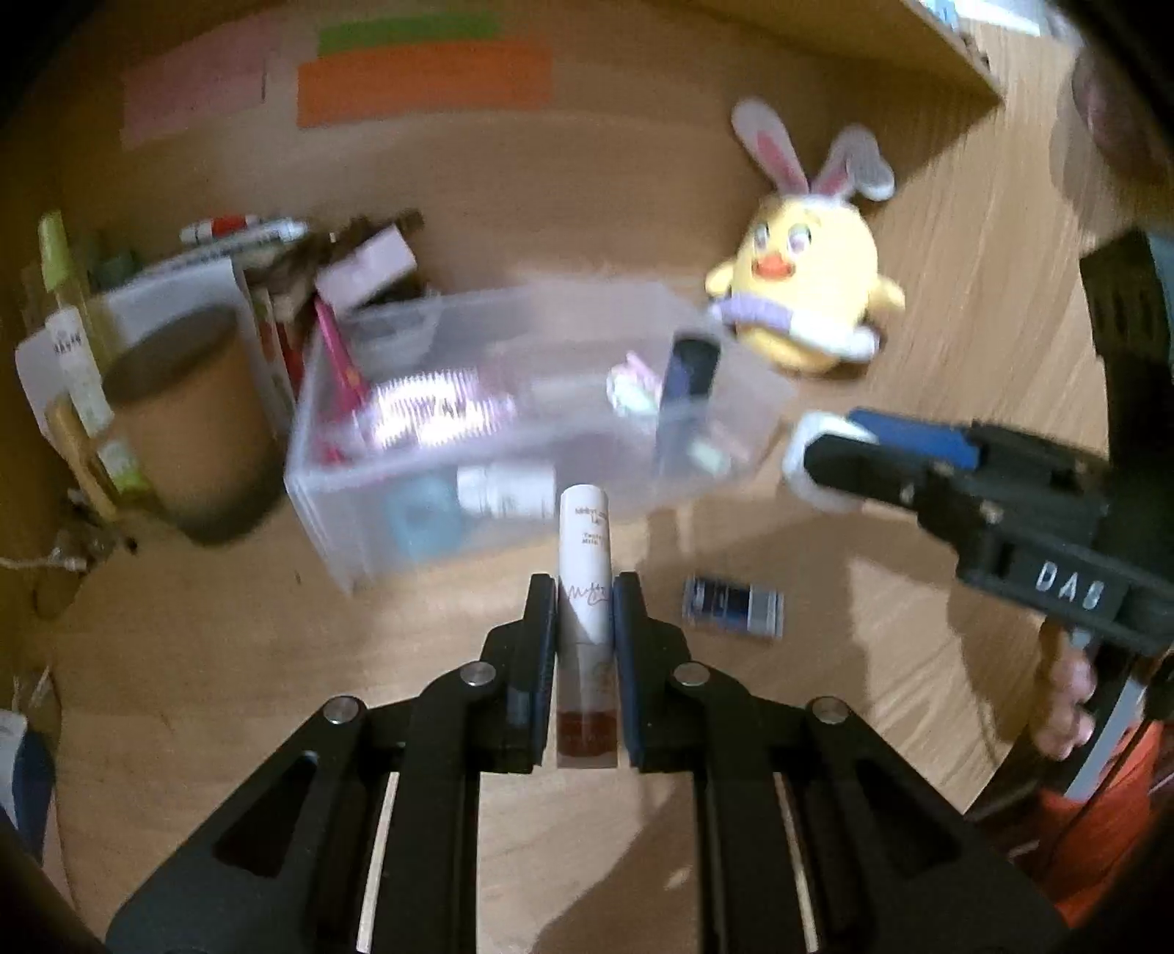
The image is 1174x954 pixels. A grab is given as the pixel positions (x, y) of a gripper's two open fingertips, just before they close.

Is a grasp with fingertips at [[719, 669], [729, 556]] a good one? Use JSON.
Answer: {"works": true}

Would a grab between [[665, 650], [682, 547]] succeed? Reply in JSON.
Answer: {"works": false, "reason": "slips"}

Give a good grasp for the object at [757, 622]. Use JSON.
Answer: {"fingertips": [[726, 652], [736, 572]]}

